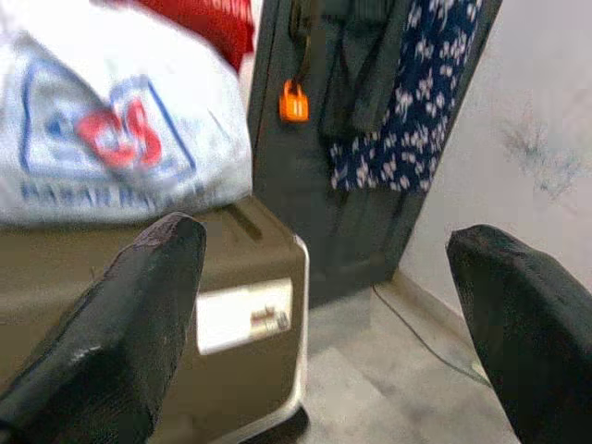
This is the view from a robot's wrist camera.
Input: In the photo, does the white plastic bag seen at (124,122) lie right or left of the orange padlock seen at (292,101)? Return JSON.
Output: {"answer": "left"}
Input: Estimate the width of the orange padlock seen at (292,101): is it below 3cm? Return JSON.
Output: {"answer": false}
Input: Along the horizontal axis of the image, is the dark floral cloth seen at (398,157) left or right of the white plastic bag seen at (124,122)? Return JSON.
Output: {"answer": "right"}
